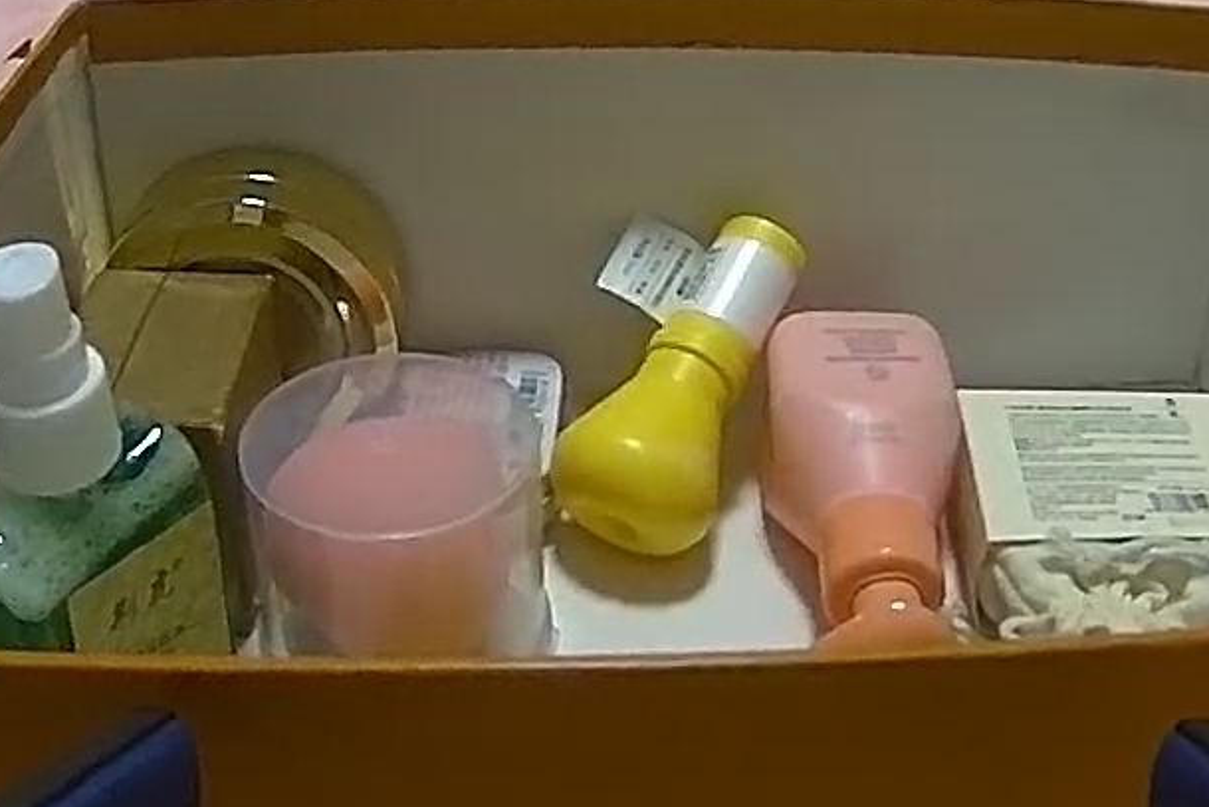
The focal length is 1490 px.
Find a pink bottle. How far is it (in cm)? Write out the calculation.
Pixel: (863, 393)
Opposite edges: (766, 480), (950, 486)
Size in the image = sqrt((950 - 766)^2 + (486 - 480)^2) = 184 px
Physical size: about 4.2 cm
Depth = focal length * physical size / size in the image = 1490 * 4.2 / 184 = 34.0 cm
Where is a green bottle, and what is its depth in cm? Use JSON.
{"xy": [92, 538], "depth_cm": 23.5}
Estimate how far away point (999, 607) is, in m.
0.31
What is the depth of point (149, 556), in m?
0.25
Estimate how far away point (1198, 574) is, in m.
0.31
